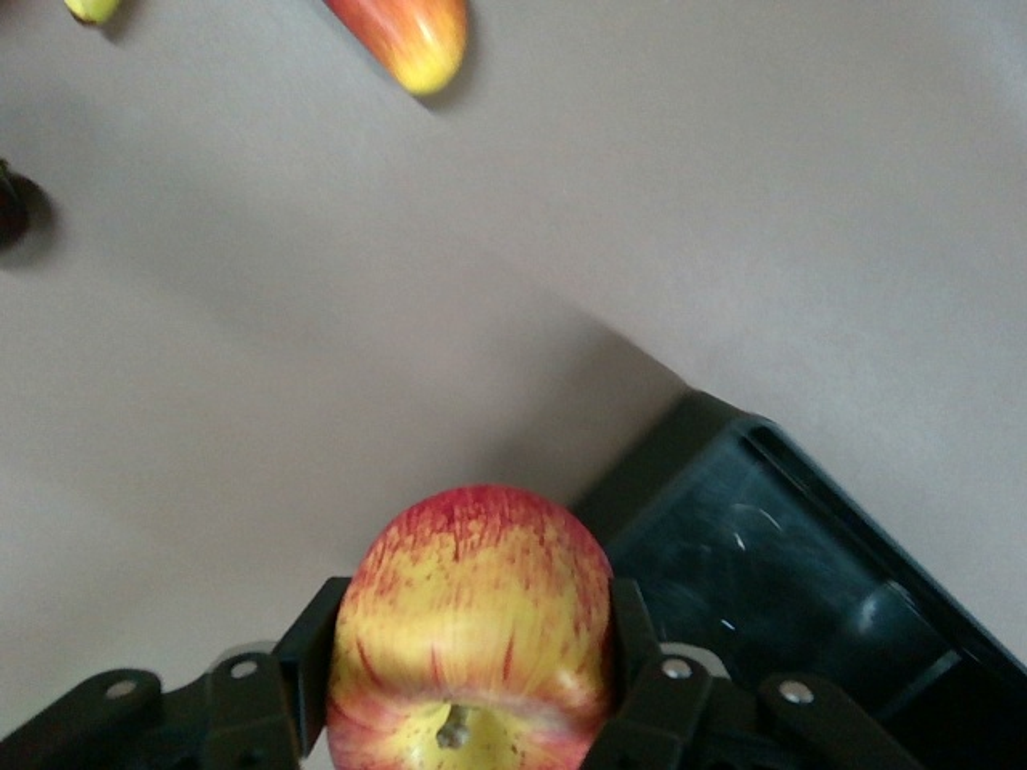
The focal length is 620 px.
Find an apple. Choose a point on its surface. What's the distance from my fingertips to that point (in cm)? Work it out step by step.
Where the fingertips would meet: at (479, 626), depth ≈ 16.4 cm
Apple: at (472, 634), depth ≈ 12.2 cm
Ahead = object depth - fingertip depth = 12.2 - 16.4 = -4.2 cm
Right of the fingertips ≈ 0.1 cm
Down from the fingertips ≈ -1.5 cm
Straight-line distance = √(ahead² + right² + down²) = √((-4.2)² + 0.1² + (-1.5)²) = 4.5 cm
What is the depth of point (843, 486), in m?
0.45
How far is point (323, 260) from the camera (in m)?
0.40
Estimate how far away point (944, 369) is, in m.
0.43
